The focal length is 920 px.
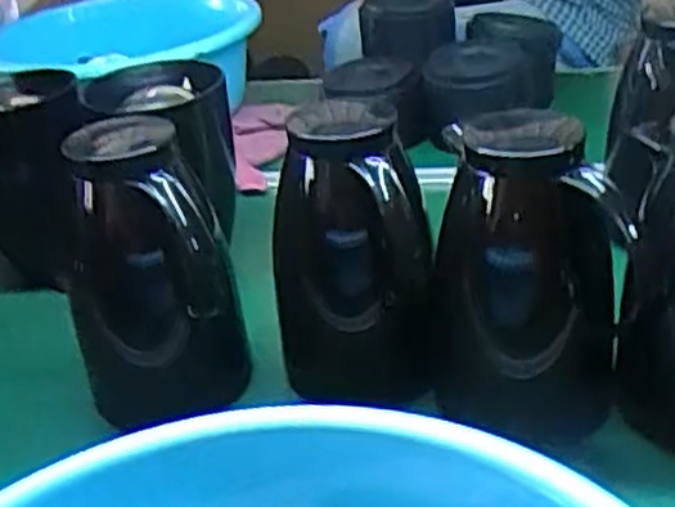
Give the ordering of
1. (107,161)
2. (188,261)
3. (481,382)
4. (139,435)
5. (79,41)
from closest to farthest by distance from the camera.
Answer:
(139,435), (107,161), (188,261), (481,382), (79,41)

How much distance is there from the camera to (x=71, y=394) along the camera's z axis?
2.251 feet

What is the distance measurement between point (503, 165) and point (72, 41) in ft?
1.534

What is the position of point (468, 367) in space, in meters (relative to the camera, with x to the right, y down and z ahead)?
(0.100, 0.087, 0.699)

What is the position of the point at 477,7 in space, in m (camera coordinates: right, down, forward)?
(0.146, -0.256, 0.954)

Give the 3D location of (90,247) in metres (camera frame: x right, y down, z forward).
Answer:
(-0.178, -0.004, 0.667)

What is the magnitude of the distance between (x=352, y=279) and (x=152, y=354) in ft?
0.509

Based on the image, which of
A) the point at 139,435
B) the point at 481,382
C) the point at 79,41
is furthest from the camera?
the point at 79,41

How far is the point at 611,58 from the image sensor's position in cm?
109.2

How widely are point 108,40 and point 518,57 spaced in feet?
1.244

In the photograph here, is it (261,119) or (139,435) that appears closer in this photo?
(139,435)

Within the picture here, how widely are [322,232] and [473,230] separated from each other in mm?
116

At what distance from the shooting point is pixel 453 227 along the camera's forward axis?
0.693 m

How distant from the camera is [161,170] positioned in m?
0.555

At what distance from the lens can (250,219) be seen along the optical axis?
34.64 inches

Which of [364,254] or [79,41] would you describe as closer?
[364,254]

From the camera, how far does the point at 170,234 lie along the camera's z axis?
0.628m

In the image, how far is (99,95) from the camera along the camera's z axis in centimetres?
69.8

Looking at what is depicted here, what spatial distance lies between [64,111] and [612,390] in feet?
1.483

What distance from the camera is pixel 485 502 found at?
0.447 meters

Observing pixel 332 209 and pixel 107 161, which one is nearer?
pixel 107 161

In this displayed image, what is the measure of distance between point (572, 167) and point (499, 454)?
180 mm

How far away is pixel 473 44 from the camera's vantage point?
882mm
